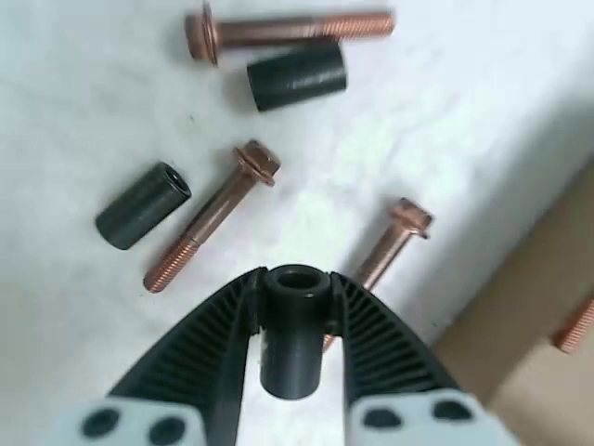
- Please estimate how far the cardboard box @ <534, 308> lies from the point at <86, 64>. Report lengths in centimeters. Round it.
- 19cm
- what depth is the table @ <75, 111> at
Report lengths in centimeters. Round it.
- 16cm
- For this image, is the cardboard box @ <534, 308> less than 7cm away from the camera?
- no
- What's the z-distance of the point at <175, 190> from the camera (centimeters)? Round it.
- 15cm
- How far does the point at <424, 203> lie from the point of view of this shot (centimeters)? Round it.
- 17cm
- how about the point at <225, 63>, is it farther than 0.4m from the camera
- no
